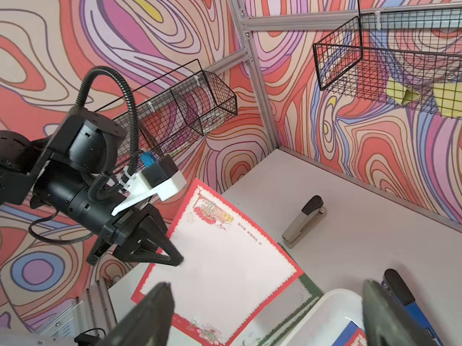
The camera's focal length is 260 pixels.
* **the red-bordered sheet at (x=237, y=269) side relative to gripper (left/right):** Left.
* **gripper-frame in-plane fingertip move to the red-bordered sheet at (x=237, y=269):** 5.0 centimetres to the left, then 22.8 centimetres down.
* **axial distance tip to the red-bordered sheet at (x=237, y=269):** 20.0 centimetres.
